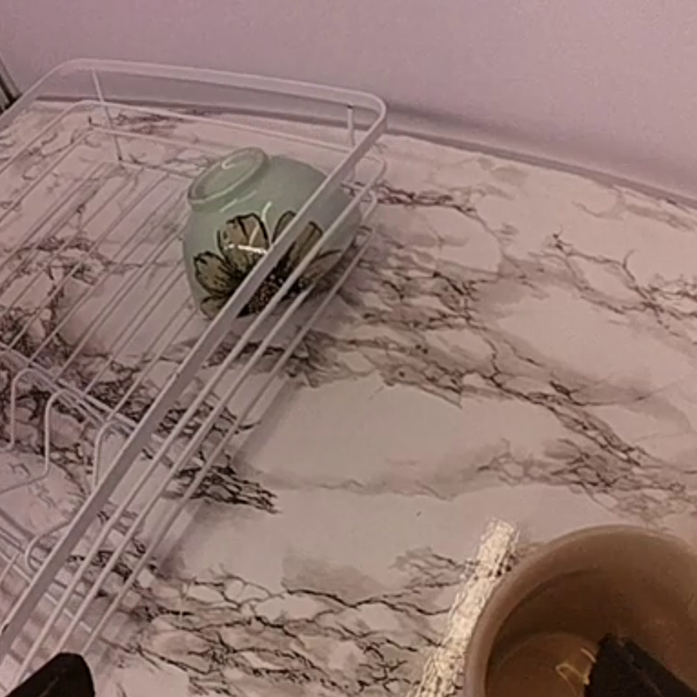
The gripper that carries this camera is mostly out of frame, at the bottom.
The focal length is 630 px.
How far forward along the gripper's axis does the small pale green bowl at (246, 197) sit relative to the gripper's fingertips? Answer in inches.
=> About 11.9 inches along the axis.
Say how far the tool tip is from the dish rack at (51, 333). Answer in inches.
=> Close to 16.4 inches.
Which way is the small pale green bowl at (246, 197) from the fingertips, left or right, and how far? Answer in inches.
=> Close to 1.9 inches to the left.
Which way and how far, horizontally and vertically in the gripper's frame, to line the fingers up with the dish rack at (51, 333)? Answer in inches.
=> It's 8.2 inches to the left and 3.1 inches down in the gripper's frame.
